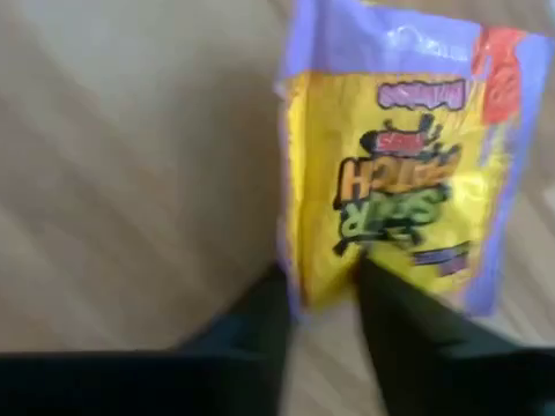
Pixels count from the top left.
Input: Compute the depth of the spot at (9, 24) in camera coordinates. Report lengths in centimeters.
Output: 7.9 centimeters
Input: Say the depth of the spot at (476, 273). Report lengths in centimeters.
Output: 9.4 centimeters
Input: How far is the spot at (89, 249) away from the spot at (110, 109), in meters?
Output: 0.034 meters
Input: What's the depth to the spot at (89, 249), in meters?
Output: 0.093 meters
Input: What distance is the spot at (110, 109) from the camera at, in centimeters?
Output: 8.6 centimeters
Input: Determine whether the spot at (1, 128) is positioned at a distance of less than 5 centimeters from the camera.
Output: No
